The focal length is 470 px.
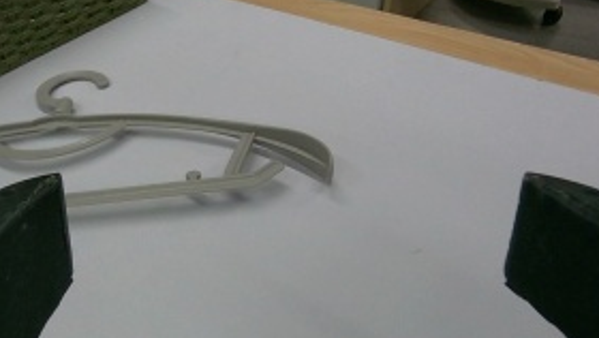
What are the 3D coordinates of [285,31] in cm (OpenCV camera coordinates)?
(-1.5, -14.3, 48.1)

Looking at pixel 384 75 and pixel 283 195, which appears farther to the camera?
pixel 384 75

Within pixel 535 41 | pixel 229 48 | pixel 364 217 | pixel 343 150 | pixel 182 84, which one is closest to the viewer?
pixel 364 217

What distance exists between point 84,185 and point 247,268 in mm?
138

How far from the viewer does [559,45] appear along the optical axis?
164.3 centimetres

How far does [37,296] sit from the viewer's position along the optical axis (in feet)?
0.244

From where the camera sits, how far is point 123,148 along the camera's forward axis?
344 millimetres

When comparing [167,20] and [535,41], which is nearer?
[167,20]

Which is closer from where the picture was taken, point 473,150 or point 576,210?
point 576,210

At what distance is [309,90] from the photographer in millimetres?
401

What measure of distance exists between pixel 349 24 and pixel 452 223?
0.293 meters

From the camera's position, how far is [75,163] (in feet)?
1.088

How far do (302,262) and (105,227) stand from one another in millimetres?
128

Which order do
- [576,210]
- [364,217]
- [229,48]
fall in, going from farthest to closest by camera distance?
[229,48], [364,217], [576,210]

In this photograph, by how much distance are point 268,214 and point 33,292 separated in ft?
0.745

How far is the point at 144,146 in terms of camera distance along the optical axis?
34.7cm

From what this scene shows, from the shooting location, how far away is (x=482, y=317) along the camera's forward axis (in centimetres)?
25.1

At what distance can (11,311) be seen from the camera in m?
0.067

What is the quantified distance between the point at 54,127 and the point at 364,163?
0.801ft

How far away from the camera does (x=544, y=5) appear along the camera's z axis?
67.50 inches

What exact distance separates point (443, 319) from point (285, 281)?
84mm

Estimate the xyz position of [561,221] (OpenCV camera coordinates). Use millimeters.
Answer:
(44, 9, 84)

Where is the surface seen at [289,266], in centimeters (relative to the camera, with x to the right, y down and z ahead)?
(-0.6, 5.6, 27.1)
